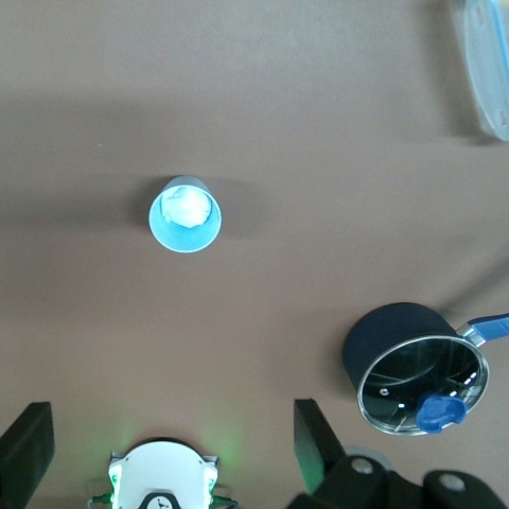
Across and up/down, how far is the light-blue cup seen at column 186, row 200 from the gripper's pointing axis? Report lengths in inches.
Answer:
0.2 in left and 3.4 in up.
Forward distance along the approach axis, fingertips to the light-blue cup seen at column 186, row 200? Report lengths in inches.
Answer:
About 13.3 in.
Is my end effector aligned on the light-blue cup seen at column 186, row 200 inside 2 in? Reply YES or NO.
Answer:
NO.
